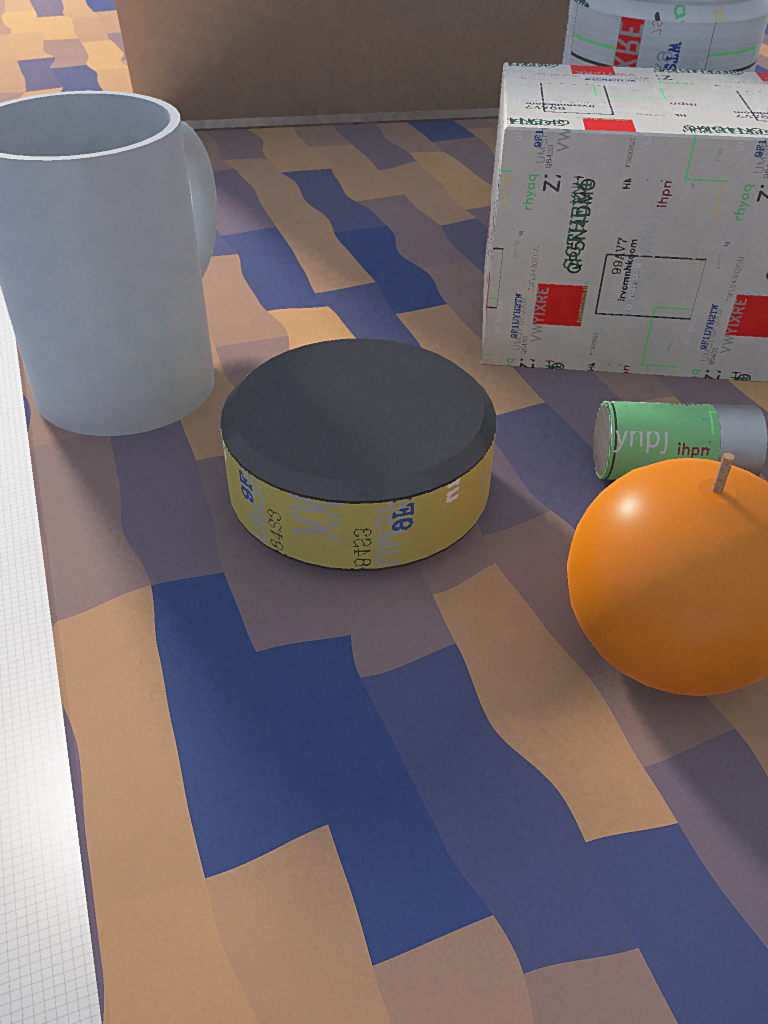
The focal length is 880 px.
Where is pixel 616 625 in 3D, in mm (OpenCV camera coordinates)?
(55, 27, 207)

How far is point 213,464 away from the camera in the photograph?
11.85 inches

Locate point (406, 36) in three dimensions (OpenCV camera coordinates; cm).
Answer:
(1.4, -28.7, 52.8)

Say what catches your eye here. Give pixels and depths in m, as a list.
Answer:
- can (358, 453): 0.249 m
- battery (676, 435): 0.279 m

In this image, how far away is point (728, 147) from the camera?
0.29 metres

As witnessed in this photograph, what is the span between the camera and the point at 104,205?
261mm

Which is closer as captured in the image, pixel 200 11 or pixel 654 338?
pixel 654 338

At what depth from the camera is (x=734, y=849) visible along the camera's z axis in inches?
7.76

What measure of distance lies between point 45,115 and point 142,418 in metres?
0.11

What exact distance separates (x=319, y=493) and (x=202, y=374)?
0.11 metres

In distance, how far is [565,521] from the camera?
0.28 metres

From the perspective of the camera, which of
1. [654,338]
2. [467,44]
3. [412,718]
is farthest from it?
[467,44]

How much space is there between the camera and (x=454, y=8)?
1.697 ft

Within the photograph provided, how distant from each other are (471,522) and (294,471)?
0.06 m

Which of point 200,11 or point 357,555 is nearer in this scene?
point 357,555

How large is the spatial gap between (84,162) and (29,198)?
0.067ft

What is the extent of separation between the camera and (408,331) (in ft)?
1.22

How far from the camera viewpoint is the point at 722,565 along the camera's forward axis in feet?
0.64
